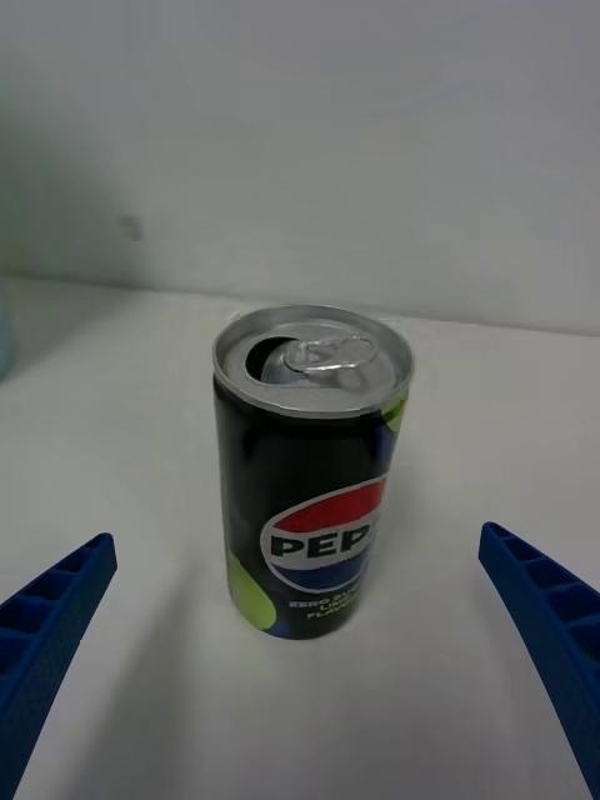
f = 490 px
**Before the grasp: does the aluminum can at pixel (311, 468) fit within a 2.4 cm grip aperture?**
no

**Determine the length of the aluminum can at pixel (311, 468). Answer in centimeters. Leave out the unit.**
11.2

